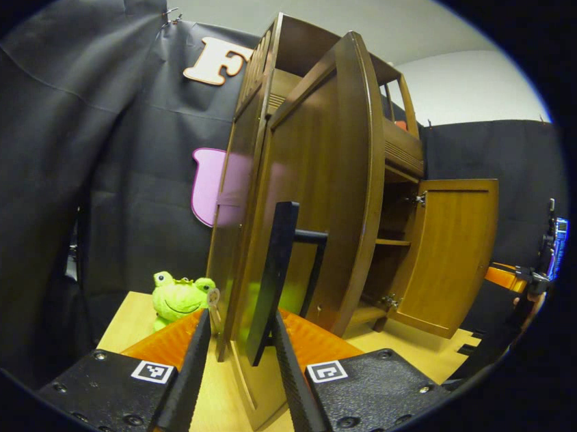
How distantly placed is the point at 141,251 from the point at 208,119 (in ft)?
1.867

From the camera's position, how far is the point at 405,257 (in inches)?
25.29

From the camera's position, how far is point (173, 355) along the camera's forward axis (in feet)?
0.224

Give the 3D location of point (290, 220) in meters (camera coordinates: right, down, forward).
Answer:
(0.001, 0.003, 0.124)

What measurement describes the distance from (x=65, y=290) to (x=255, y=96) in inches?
30.48

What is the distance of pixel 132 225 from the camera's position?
551 mm

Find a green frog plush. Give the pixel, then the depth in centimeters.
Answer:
[180,298], 36.5 centimeters

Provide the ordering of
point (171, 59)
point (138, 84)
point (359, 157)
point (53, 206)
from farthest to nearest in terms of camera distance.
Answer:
point (171, 59) → point (138, 84) → point (53, 206) → point (359, 157)

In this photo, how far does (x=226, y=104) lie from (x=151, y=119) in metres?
0.286

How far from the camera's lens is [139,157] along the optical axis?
1.787ft

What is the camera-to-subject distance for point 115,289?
49.7 cm

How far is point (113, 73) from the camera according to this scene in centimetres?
29.5

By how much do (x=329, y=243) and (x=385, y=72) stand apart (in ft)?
3.428

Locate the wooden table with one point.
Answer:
(420,362)

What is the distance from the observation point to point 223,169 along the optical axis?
2.185 ft

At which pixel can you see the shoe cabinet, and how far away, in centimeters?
(252, 188), 36.5 centimeters

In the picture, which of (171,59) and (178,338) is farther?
(171,59)

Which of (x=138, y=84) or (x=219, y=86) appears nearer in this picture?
(x=138, y=84)

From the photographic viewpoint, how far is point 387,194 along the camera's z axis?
766 mm

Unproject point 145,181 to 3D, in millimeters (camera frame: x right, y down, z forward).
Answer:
(-440, -126, 566)
